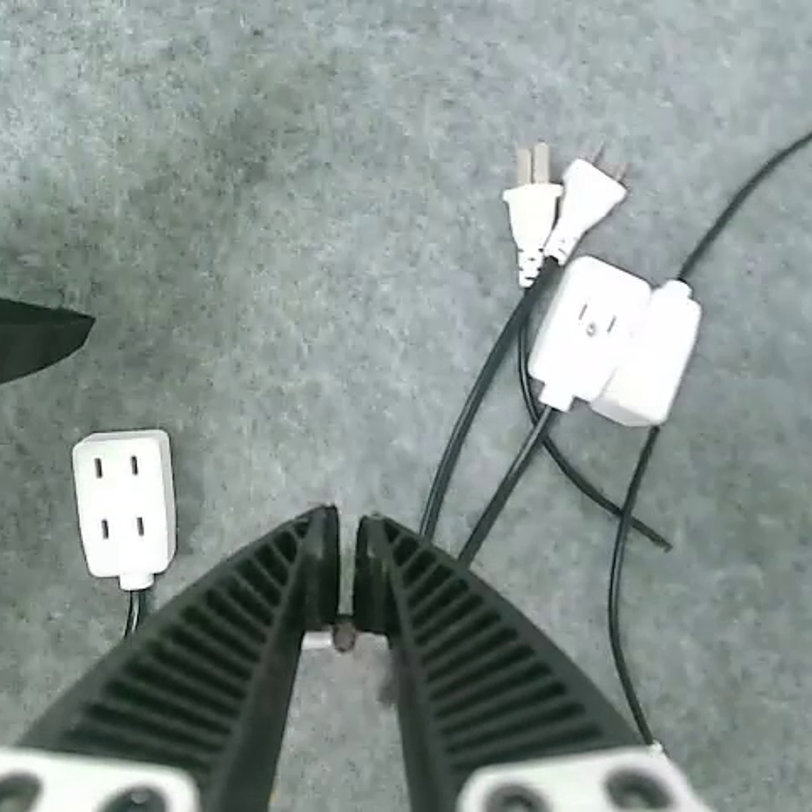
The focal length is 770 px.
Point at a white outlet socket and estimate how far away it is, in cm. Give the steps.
Position in the image: (126, 501)
Opposite edges: (120, 431), (132, 590)
Apparent size = √((132 − 120)² + (590 − 431)²) = 159 px
Physical size ≈ 6.0 cm
Distance = focal length × physical size ÷ apparent size = 770 × 6.0 ÷ 159 = 29.1 cm
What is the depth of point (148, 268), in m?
0.296
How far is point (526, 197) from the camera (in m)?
0.305
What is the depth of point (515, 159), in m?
0.310
